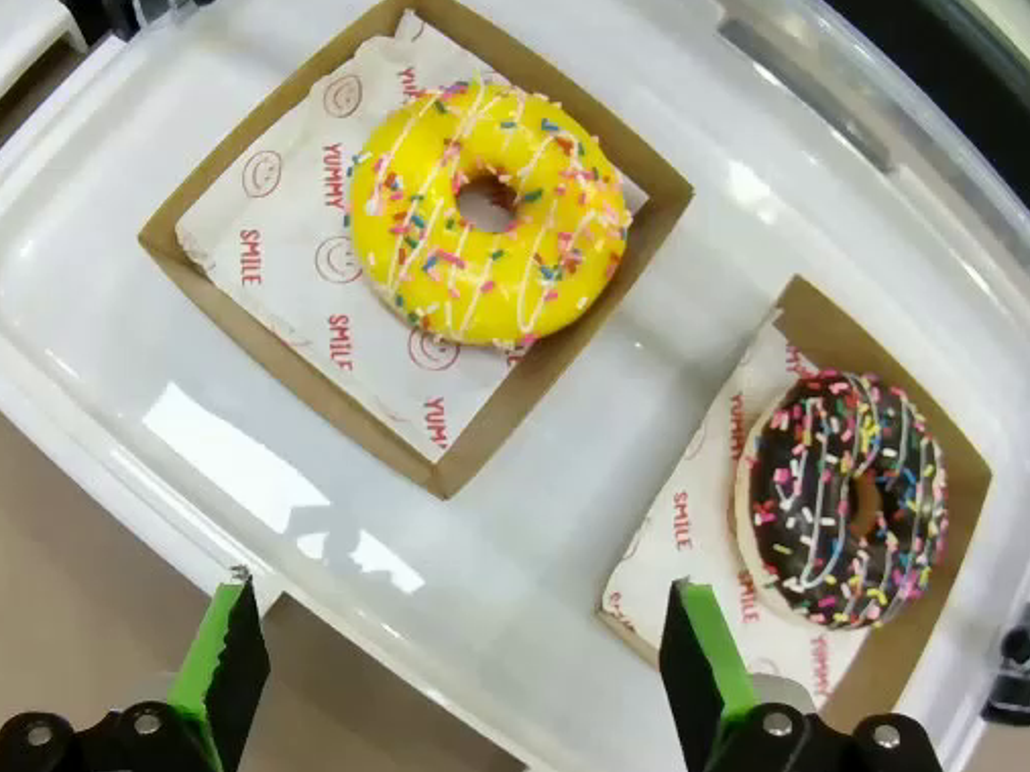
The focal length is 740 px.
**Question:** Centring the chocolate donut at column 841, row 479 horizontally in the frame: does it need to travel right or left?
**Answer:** left

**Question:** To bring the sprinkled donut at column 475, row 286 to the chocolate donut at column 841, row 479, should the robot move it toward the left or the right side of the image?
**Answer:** right

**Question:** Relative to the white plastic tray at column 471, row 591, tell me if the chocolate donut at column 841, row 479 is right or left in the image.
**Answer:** right

